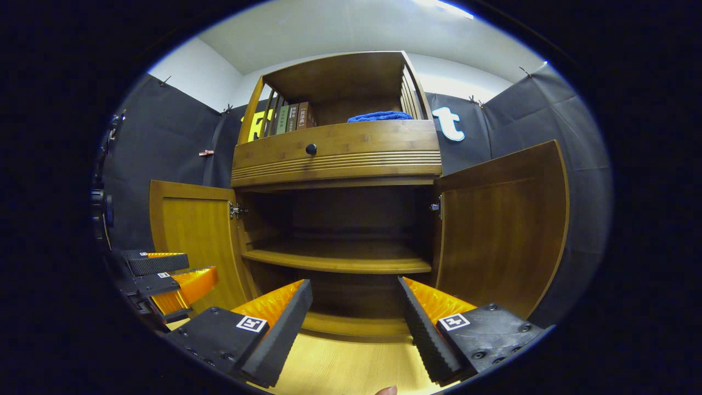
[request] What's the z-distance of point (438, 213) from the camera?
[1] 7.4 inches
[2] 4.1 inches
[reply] 2
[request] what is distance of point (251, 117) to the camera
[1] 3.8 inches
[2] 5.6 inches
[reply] 2
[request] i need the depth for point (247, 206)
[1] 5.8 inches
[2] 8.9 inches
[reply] 1
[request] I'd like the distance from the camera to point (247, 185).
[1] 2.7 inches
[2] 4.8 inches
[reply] 2
